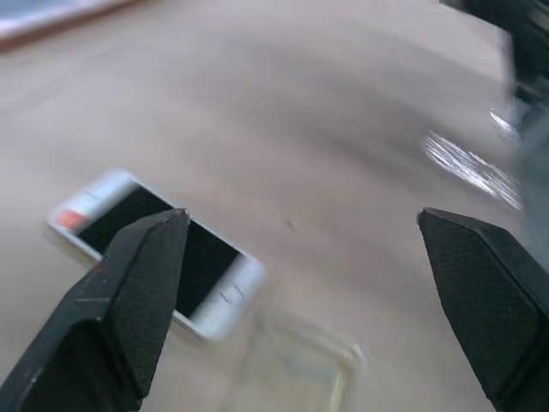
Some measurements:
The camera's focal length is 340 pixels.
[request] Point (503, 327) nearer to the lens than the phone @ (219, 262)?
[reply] Yes.
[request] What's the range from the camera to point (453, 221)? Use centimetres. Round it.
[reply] Roughly 8 centimetres.
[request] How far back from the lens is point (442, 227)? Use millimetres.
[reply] Roughly 88 millimetres.
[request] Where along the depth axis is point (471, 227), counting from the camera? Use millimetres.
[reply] Roughly 75 millimetres.
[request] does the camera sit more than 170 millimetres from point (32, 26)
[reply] Yes.
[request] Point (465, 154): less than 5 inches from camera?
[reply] No.
